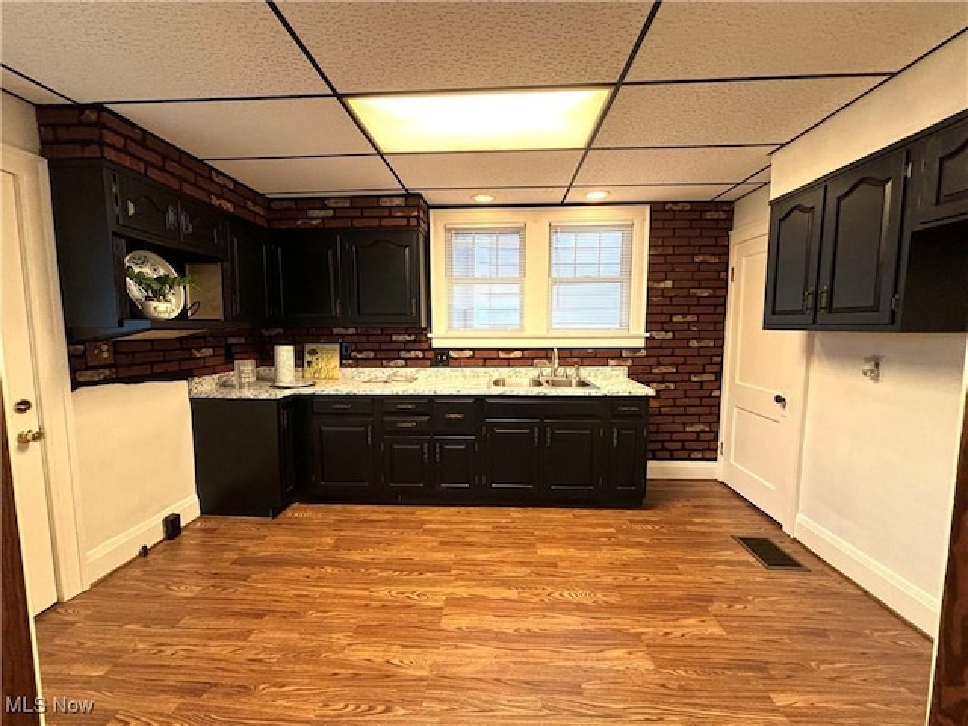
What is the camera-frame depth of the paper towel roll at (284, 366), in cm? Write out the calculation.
Edge pixels: (284, 344), (285, 384)
Real size across the line of sight ≈ 30.9 cm
Size in pixels = √((285 − 284)² + (384 − 344)²) = 40 px
Focal length ≈ 420 px
Depth = focal length × real size / size in pixels = 420 × 30.9 / 40 = 324.4 cm
